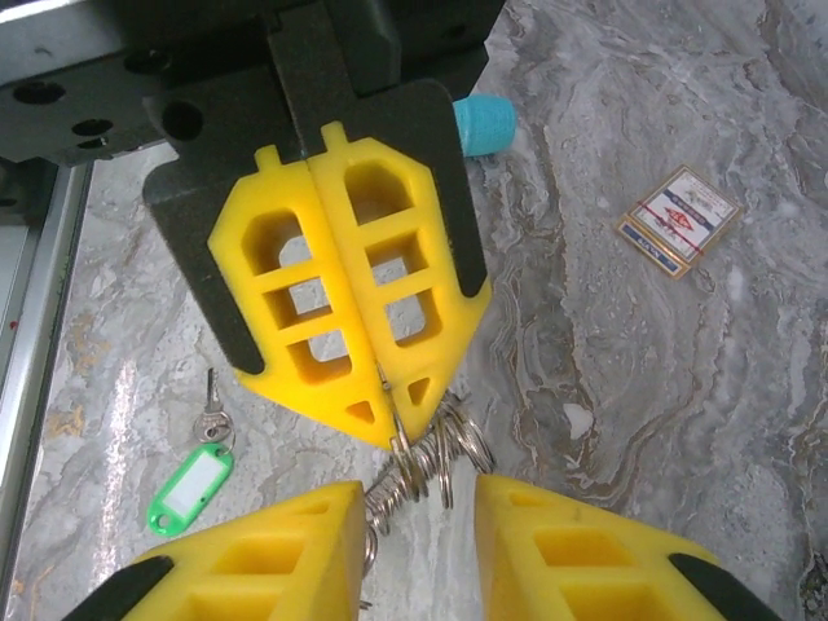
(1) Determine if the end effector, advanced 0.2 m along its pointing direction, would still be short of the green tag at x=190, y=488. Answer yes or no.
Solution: no
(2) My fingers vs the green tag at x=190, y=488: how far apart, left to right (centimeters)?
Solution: 11 cm left
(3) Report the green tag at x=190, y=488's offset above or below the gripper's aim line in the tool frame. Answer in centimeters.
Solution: 11 cm down
